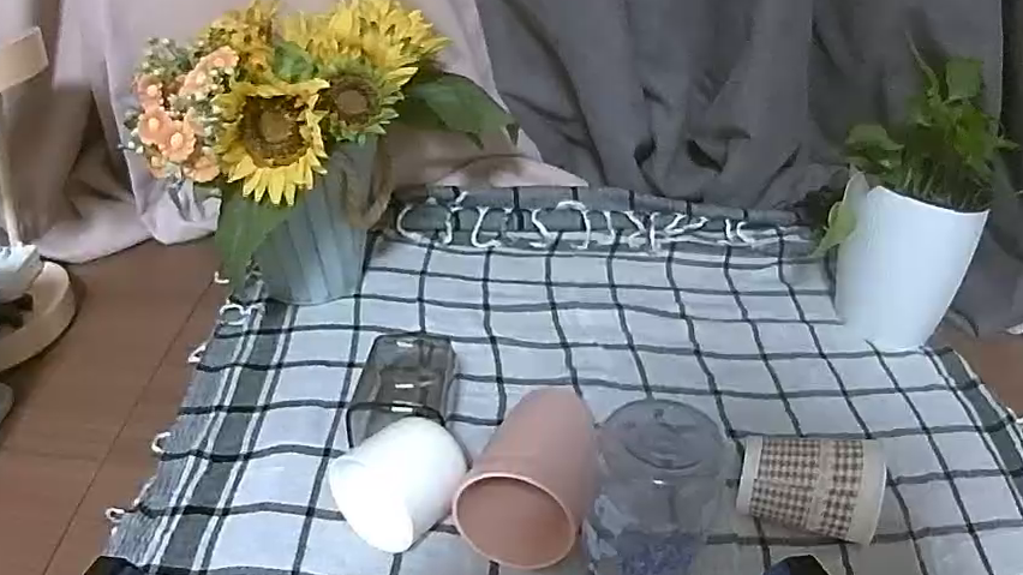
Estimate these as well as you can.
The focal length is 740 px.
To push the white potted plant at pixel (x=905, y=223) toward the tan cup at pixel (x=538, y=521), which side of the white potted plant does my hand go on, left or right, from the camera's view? right
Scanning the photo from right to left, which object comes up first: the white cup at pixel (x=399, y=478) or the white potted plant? the white potted plant
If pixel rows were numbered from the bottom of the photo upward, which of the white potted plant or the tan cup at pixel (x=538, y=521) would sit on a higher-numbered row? the white potted plant
